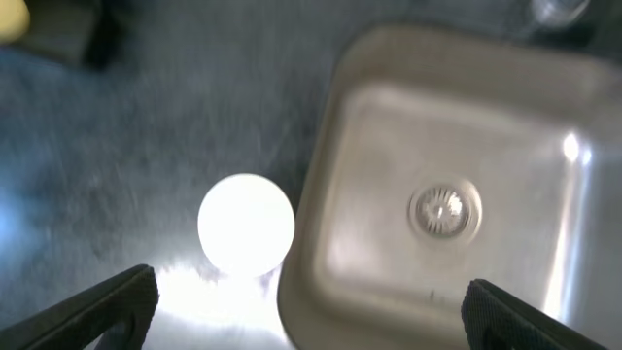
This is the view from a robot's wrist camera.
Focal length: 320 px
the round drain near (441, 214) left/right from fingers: Right: 12.9 cm.
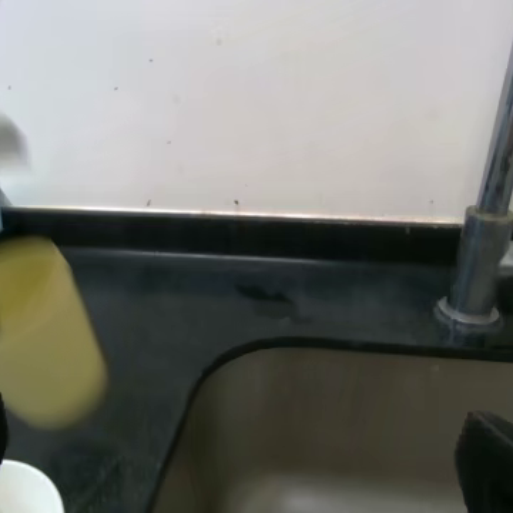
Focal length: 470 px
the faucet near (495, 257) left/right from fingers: Right: 20.3 cm.
